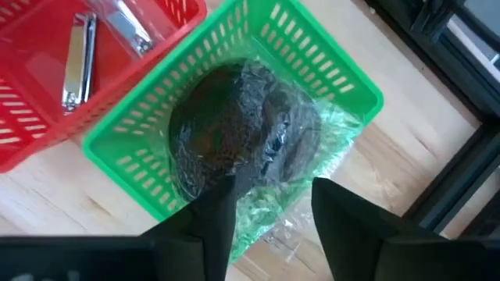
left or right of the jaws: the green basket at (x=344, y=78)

Right, no doubt.

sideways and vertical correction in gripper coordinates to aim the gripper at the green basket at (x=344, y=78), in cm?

You'd move 5.2 cm right and 3.6 cm up.

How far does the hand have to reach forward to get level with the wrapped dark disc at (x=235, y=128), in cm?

About 4.7 cm along the axis.

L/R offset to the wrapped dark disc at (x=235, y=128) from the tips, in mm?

Roughly 19 mm left.

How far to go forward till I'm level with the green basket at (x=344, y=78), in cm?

Around 7.6 cm to go.

